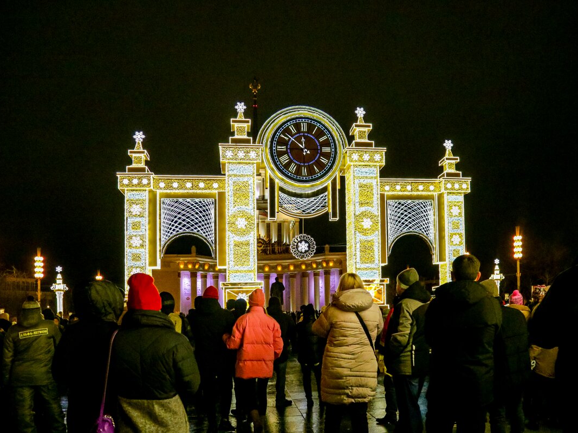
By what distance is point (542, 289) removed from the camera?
28.4ft

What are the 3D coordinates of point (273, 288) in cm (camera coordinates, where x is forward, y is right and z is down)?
(1290, -35, 160)

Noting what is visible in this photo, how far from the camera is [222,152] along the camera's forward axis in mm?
21700

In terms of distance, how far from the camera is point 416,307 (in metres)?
6.38

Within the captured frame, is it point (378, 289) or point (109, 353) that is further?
point (378, 289)

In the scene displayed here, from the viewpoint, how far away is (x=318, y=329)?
5638 millimetres

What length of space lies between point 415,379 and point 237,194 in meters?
15.7

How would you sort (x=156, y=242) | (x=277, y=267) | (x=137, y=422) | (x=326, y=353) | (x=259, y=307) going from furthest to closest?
1. (x=277, y=267)
2. (x=156, y=242)
3. (x=259, y=307)
4. (x=326, y=353)
5. (x=137, y=422)

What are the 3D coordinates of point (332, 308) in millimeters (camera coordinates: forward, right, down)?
(5613, 424, 887)

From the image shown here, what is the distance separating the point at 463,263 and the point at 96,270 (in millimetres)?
48689

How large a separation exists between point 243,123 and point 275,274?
24.8m

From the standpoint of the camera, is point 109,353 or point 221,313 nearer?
point 109,353

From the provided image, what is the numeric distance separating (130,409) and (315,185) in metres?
19.5

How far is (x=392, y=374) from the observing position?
21.4 ft

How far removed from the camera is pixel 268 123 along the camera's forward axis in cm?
2238

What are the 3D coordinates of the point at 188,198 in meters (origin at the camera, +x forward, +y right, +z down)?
(22.18, -3.84, -0.69)

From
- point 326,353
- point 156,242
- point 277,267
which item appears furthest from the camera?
point 277,267

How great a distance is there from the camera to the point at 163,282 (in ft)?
152

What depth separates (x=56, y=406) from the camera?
6517 mm

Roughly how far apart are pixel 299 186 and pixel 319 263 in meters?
19.1

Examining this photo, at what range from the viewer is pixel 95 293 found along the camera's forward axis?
13.6 ft

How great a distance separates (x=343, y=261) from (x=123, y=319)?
37021 mm

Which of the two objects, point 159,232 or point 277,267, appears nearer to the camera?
point 159,232
